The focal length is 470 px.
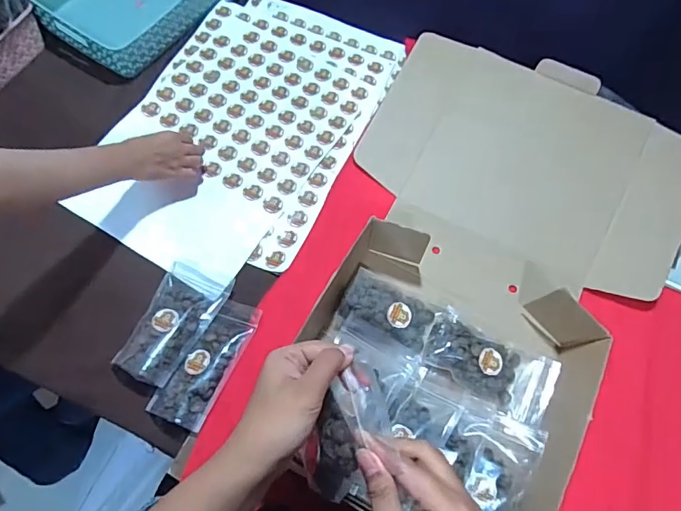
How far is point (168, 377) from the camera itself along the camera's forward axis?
607 mm

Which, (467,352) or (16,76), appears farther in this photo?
(16,76)

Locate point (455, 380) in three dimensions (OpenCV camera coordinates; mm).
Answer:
(147, 159, 604)

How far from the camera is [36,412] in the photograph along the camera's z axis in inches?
43.17

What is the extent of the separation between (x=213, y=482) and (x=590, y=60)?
78.1cm

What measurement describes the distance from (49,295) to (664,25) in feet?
3.08

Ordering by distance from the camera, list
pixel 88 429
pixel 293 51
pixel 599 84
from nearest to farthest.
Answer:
pixel 599 84 < pixel 293 51 < pixel 88 429

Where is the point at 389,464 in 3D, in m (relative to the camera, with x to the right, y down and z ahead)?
(0.033, 0.140, 0.319)

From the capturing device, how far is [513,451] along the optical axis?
568 mm

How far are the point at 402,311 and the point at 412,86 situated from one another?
403mm

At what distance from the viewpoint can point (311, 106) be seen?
2.726 feet

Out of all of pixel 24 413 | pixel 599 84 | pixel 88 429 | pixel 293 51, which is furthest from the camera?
pixel 88 429

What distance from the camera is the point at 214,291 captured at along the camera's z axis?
67.5 centimetres

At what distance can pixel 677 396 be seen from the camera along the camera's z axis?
0.62 m

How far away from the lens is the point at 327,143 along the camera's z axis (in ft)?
2.62

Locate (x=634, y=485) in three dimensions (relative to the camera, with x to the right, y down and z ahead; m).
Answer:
(0.361, 0.283, 0.584)

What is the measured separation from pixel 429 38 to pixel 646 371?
1.956 feet

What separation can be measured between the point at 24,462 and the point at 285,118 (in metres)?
1.02

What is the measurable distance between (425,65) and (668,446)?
65.4 cm

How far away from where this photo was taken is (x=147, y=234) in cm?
71.2

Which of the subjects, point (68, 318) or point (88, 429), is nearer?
point (68, 318)

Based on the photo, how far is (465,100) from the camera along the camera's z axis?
2.549 feet

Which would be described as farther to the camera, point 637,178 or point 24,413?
point 24,413
